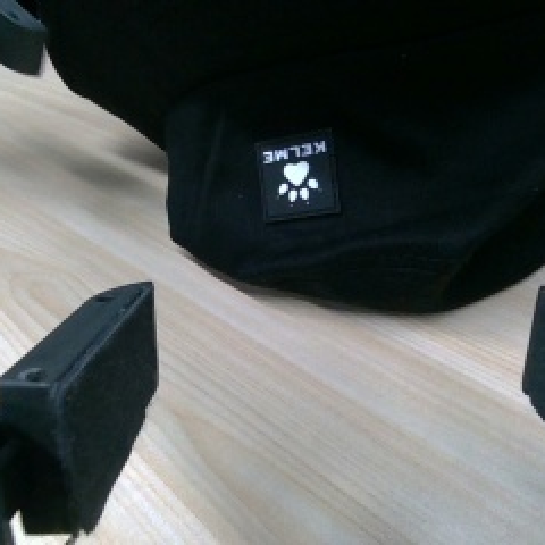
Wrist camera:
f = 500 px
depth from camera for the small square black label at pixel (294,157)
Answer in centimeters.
18.8 centimeters
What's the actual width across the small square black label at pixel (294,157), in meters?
0.029 meters
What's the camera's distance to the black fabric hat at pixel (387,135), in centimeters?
17.7 centimeters
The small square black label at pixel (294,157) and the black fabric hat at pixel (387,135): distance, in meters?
0.036 meters
